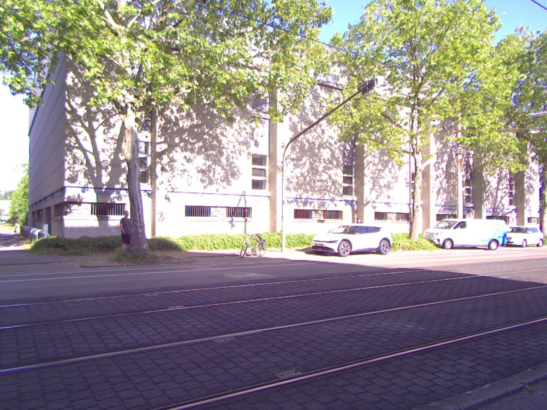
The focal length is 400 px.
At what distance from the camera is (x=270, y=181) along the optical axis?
24231 mm

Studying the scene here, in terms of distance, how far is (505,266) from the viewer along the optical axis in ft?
40.6

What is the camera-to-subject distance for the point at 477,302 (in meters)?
7.08

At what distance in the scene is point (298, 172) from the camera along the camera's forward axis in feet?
84.9

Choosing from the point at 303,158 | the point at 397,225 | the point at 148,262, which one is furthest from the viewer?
the point at 397,225

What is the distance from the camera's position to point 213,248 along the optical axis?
756 inches

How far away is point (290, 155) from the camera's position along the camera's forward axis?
2560 centimetres

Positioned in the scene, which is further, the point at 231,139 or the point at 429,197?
the point at 429,197

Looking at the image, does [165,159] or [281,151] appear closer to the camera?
[165,159]

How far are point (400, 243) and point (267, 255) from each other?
9.52 meters

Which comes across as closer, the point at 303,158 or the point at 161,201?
the point at 161,201

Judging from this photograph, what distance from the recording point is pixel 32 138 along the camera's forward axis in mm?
33190

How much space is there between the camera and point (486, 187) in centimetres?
3954

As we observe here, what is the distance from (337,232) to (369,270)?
851 centimetres

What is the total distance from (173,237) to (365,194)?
48.8ft

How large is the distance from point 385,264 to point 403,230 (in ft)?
56.5

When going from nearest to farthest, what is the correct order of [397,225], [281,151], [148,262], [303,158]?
[148,262] → [281,151] → [303,158] → [397,225]

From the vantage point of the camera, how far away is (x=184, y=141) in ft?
69.6

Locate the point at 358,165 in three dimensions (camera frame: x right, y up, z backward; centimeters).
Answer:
(585, 267, -2872)

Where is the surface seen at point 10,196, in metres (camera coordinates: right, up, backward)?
(-44.76, 1.38, -63.43)

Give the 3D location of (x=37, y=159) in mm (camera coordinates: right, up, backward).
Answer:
(-18110, 3388, -28924)

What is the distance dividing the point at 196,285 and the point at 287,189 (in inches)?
706

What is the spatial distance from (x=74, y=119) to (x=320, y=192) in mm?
15730
